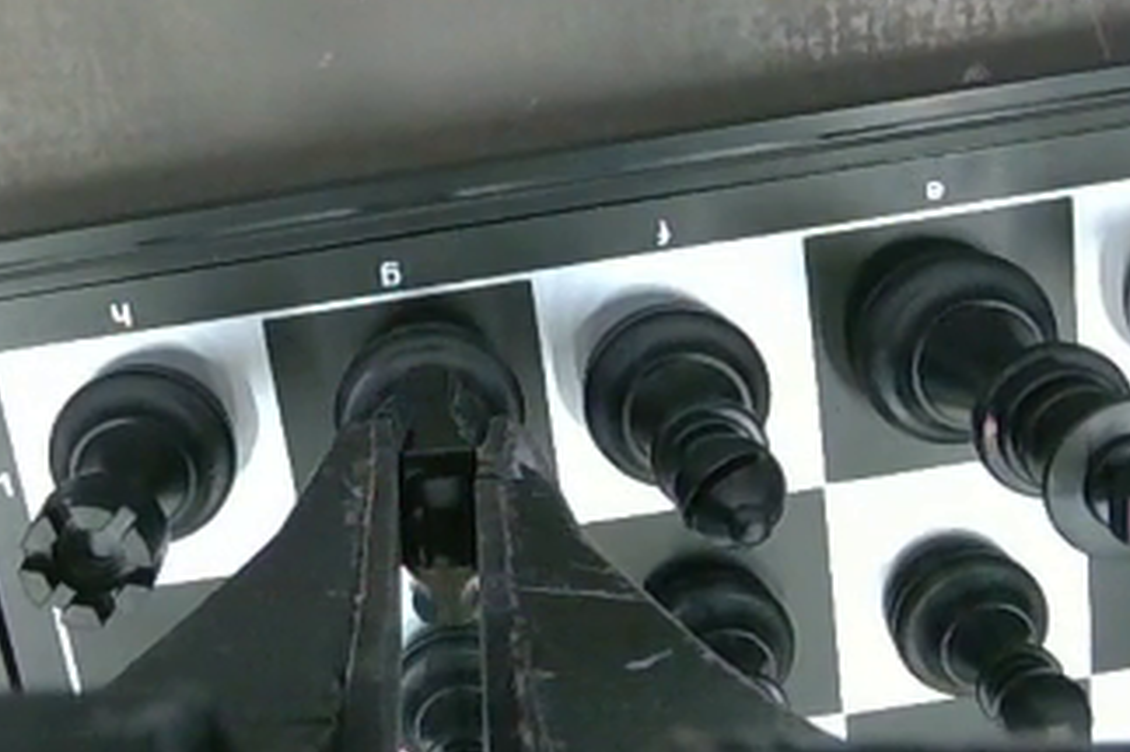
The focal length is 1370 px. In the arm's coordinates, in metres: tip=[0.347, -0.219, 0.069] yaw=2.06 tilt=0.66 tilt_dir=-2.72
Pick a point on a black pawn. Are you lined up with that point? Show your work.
Black pawn: pixel (967, 613)
Going straight down, the gripper lands at: (438, 398)
Offset right in the image: about 0.070 m
Offset up in the image: about -0.032 m
Image right, in the arm's axes = (cos(yaw), sin(yaw)) = (cos(2.06), sin(2.06)) = (-0.470, 0.883)
Image up, in the arm's axes = (-sin(yaw), cos(yaw)) = (-0.883, -0.470)
Move = offset right * image right + offset up * image up = 0.070 * (-0.470, 0.883) + (-0.032) * (-0.883, -0.470) = (-0.005, 0.077) m
New position = tip + move = (0.347, -0.219) + (-0.005, 0.077) = (0.342, -0.142) m
Length of the move = sqrt((-0.005)^2 + 0.077^2) = 0.077 m
Lined up (within 0.02 m)? 0.077 >= 0.02, so no
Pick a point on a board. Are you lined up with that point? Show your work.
Board: pixel (750, 222)
Going straight down, the gripper lands at: (438, 398)
Offset right in the image: about 0.040 m
Offset up in the image: about 0.020 m
Image right, in the arm's axes = (cos(yaw), sin(yaw)) = (cos(2.06), sin(2.06)) = (-0.470, 0.883)
Image up, in the arm's axes = (-sin(yaw), cos(yaw)) = (-0.883, -0.470)
Move = offset right * image right + offset up * image up = 0.040 * (-0.470, 0.883) + 0.020 * (-0.883, -0.470) = (-0.036, 0.026) m
New position = tip + move = (0.347, -0.219) + (-0.036, 0.026) = (0.311, -0.193) m
Length of the move = sqrt((-0.036)^2 + 0.026^2) = 0.044 m
Lined up (within 0.02 m)? 0.044 >= 0.02, so no
